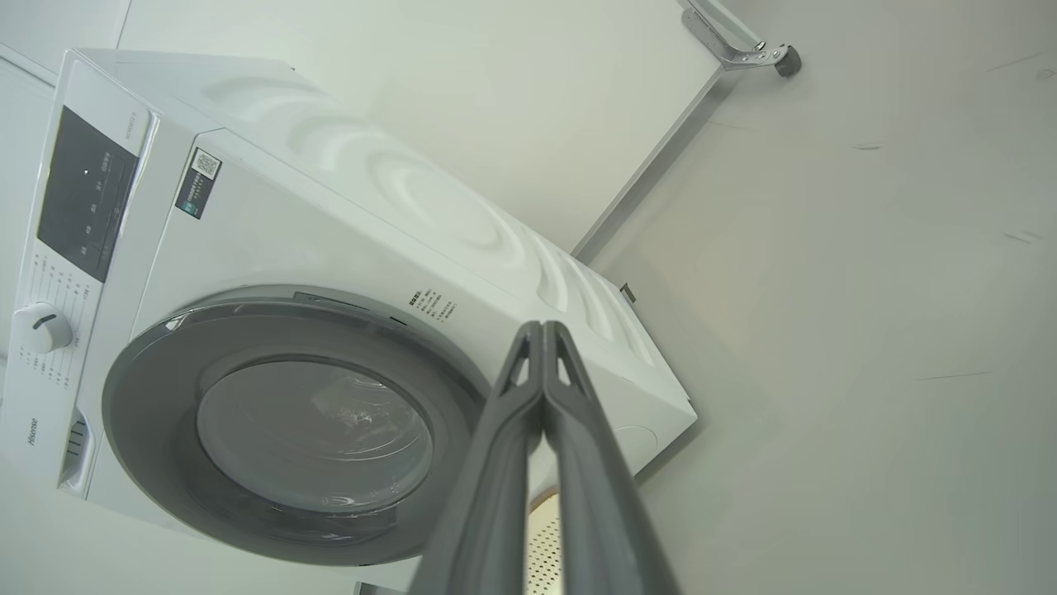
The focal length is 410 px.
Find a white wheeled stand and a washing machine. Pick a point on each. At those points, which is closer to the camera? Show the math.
White wheeled stand: pixel (736, 63), depth: about 90.6 cm
Washing machine: pixel (281, 290), depth: about 38.9 cm
Compare the depths: 38.9 < 90.6
Answer: washing machine
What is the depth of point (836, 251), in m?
0.548
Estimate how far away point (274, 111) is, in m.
0.456
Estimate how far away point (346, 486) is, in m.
0.574
